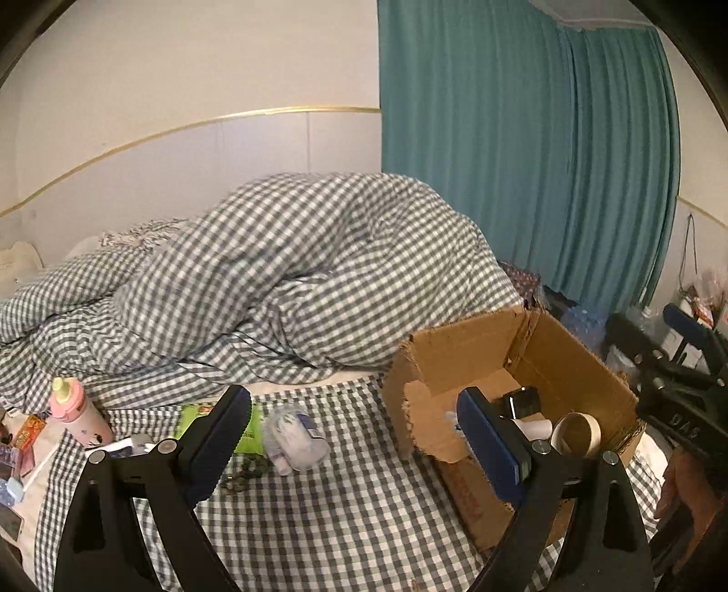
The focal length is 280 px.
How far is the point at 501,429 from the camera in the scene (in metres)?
0.08

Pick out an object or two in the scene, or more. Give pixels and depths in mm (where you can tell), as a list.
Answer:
- plastic-wrapped pack [293, 438]: 363 mm
- pink bottle [78, 410]
- green packet [251, 429]
- white tape roll [576, 436]: 300 mm
- heaped checked duvet [295, 272]: 427 mm
- open cardboard box [586, 364]: 297 mm

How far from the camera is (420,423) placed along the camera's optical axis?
252 mm

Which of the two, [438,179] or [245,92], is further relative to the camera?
[438,179]

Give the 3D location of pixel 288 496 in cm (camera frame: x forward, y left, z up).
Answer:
(31.2, 8.8, -24.9)

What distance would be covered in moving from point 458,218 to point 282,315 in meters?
0.42

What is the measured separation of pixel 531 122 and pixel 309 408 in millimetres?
2031

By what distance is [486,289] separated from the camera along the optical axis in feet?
1.67

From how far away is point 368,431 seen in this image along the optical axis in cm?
40.0

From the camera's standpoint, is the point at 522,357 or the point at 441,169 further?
the point at 441,169

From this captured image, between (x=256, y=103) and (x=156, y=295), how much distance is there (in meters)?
1.02

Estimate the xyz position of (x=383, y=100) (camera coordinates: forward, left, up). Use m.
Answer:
(1.046, -0.143, 0.994)

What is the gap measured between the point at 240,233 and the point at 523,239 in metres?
2.02

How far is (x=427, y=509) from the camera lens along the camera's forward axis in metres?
0.28

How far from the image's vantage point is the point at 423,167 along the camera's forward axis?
1291 mm

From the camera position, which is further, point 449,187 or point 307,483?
point 449,187

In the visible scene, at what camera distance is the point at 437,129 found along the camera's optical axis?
1190 mm

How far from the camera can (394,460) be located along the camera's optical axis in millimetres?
354
